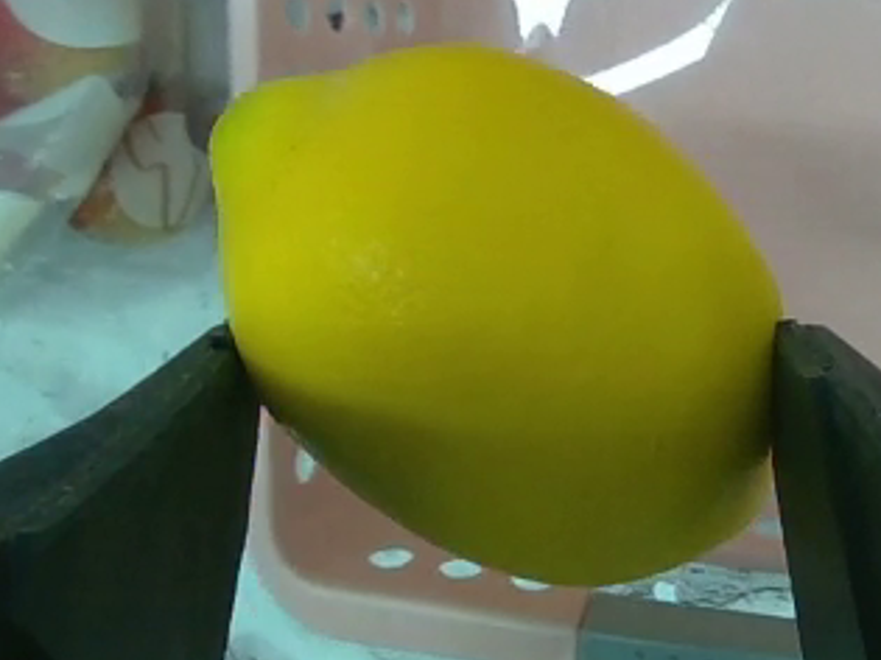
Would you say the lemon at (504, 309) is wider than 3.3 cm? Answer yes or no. Yes
